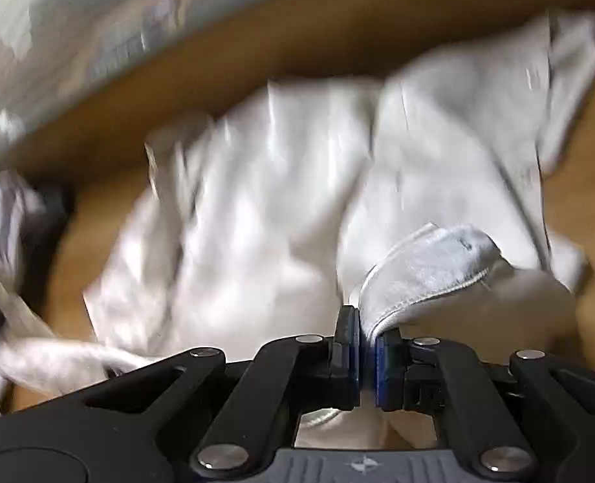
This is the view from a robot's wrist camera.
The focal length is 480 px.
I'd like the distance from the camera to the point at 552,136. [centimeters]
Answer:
28.1
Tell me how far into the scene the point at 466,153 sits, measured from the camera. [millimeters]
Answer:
304
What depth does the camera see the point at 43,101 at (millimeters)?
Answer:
461
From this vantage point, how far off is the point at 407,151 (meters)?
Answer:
0.333
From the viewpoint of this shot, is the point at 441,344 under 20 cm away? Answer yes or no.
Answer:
Yes.
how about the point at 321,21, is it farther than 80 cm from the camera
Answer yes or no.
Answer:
No.
